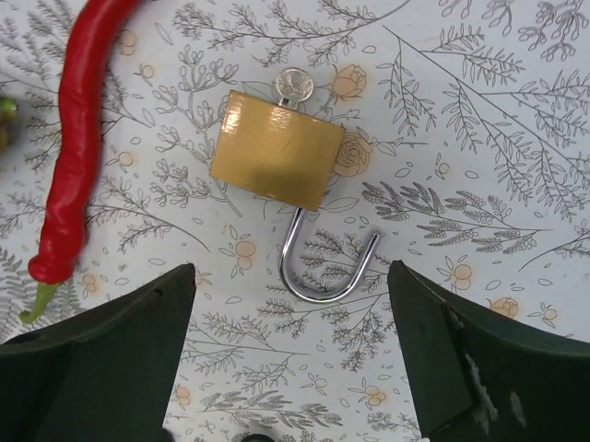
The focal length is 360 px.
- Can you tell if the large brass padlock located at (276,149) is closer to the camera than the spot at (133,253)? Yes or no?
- Yes
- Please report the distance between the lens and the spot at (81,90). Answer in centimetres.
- It's about 20 centimetres away.
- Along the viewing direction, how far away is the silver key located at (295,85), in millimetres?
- It's about 198 millimetres away.
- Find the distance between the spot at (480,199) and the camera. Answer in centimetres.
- Depth: 21 centimetres.
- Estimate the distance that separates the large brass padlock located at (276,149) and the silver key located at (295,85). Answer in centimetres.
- About 4 centimetres apart.
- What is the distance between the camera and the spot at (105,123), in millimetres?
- It's 220 millimetres away.
